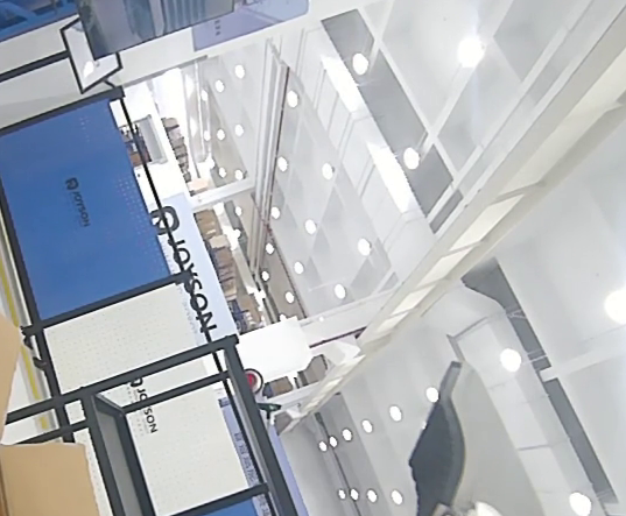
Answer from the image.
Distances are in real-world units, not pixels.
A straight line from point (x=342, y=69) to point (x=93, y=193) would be 3.2 metres long.
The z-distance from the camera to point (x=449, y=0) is 5.1 metres.
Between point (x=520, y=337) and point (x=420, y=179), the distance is 1.8 metres.
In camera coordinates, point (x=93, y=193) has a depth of 3.5 metres.
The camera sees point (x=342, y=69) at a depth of 5.8 metres.
